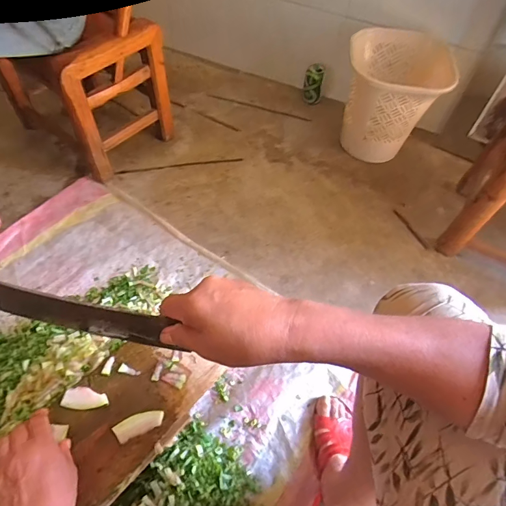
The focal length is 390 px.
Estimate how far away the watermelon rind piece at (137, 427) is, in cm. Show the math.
Edge pixels: (115, 436), (164, 411)
Physical span ≈ 7.4 cm
Span in the image = √((164 - 115)² + (436 - 411)²) = 55 px
Depth = focal length × physical span / span in the image = 390 × 7.4 / 55 = 52.5 cm
